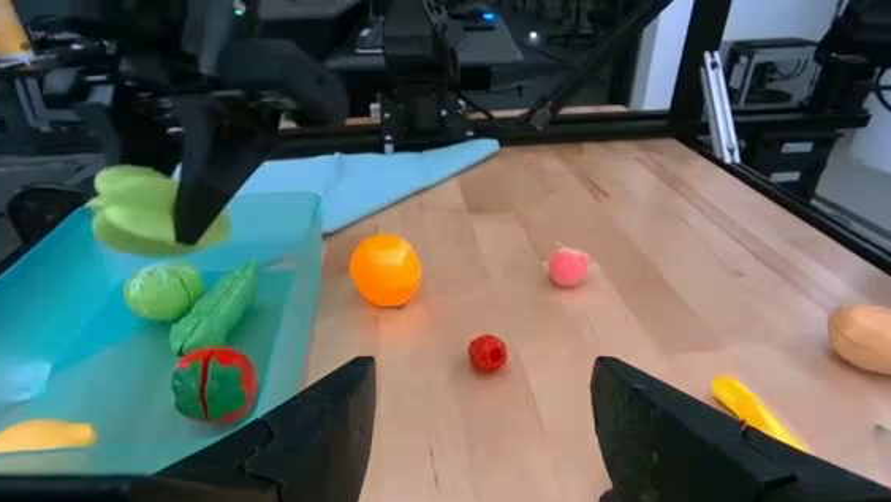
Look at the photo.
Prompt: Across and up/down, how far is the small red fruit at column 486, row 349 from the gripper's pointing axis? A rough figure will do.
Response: Shift 1 inch right and 4 inches down.

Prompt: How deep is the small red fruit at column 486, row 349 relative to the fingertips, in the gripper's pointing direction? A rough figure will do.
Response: Around 8 inches forward.

